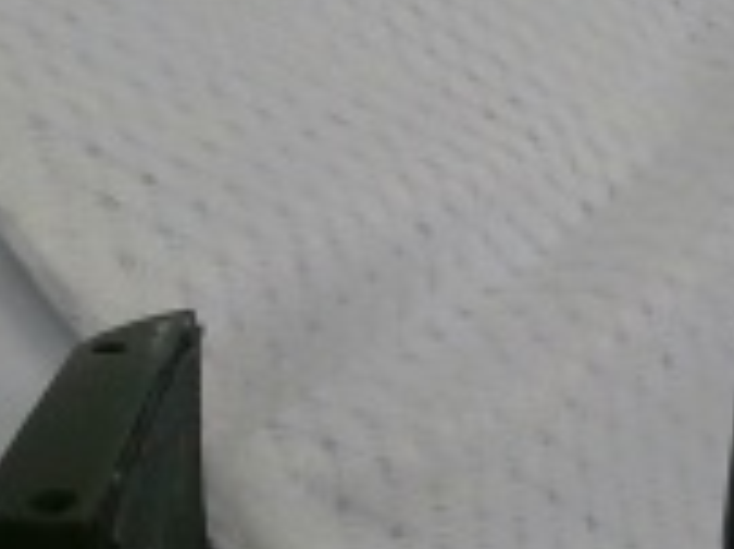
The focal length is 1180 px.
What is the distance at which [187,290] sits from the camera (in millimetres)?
154

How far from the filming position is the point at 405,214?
173mm

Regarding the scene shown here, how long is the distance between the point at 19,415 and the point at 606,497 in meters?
0.079

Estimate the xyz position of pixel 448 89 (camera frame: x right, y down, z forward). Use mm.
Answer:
(13, -29, 190)

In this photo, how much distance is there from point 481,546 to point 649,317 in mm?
49

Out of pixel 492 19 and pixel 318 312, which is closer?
pixel 318 312

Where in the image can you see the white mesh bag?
(725,231)

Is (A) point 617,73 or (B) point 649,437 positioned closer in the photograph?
(B) point 649,437

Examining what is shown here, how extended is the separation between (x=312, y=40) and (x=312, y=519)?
7.7 centimetres

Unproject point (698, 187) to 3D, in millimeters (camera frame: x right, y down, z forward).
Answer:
(55, -14, 199)

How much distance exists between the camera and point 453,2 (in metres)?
0.201

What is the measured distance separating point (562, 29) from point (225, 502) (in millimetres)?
108

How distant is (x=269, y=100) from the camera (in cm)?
17.6

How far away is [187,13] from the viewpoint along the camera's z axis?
0.177m

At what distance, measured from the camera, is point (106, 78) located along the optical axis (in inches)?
6.53

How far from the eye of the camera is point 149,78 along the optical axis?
169 millimetres

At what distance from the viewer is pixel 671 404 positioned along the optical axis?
17.4cm
